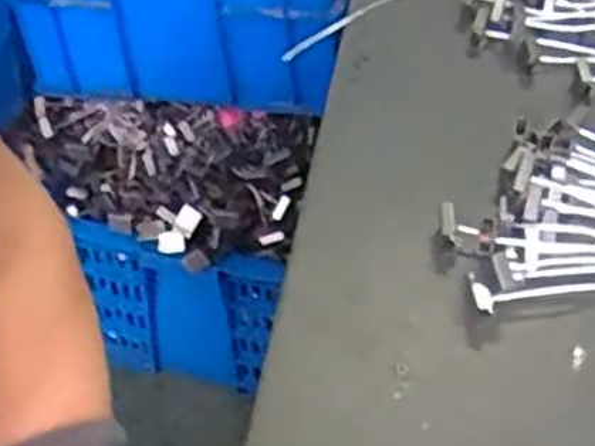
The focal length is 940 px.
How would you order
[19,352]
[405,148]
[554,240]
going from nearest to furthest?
1. [19,352]
2. [554,240]
3. [405,148]

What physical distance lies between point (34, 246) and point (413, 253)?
0.356m

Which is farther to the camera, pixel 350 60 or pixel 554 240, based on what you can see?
pixel 350 60

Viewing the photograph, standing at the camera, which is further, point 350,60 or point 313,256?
point 350,60

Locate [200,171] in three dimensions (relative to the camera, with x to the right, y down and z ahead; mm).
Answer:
(-124, -68, 1223)

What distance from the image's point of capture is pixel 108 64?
46.06 inches

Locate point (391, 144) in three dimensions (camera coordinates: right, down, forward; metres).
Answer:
(0.081, -0.068, 0.807)

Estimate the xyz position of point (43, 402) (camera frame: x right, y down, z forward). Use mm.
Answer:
(-109, 77, 421)

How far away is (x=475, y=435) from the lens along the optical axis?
627mm

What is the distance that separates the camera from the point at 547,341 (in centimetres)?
67.2

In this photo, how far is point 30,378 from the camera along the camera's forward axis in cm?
42.2

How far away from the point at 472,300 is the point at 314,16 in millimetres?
492

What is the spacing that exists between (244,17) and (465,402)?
0.577m

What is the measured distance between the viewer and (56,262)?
1.446 ft

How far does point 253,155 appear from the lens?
1214mm

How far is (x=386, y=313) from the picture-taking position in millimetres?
691

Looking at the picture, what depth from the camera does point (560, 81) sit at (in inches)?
33.23

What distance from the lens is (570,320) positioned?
0.683m

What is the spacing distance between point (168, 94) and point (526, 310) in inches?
25.79

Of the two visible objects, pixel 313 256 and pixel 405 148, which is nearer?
pixel 313 256

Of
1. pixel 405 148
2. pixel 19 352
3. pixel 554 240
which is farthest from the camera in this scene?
pixel 405 148

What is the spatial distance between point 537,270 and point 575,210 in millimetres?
60

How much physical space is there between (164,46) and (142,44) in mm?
26
